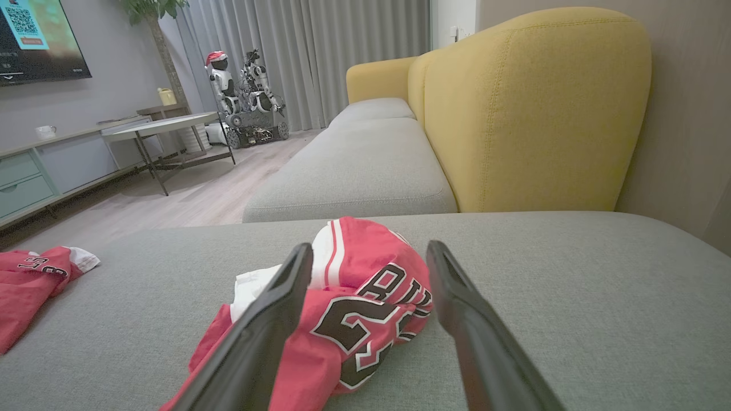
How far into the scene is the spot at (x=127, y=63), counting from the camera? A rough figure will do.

263 cm or so.

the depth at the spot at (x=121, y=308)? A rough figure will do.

Its depth is about 36 cm.

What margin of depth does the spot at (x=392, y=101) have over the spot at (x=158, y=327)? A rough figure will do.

by 212 cm

